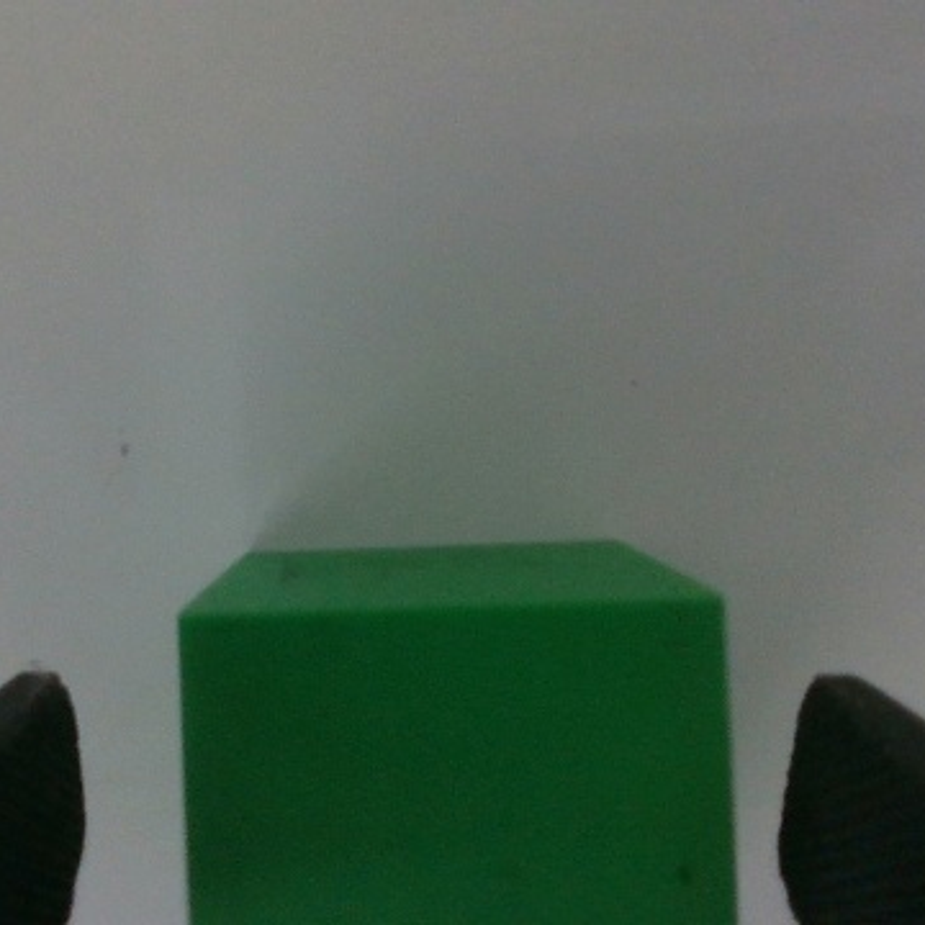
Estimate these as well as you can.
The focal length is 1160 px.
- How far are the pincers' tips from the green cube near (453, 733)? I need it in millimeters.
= 19
